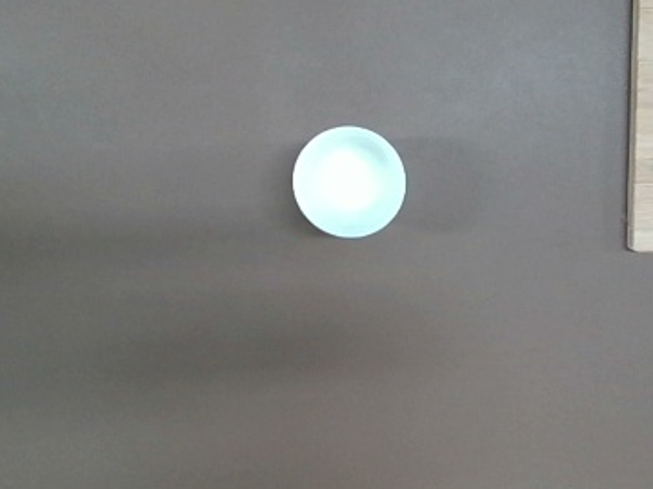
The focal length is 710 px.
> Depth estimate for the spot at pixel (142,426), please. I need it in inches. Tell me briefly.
About 24.1 inches from the camera.
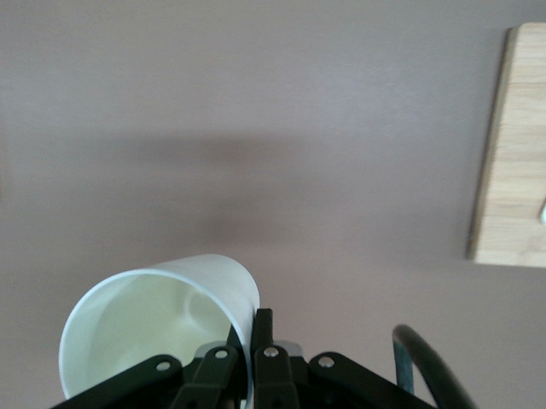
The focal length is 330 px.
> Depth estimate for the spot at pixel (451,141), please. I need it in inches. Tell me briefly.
About 13.4 inches from the camera.
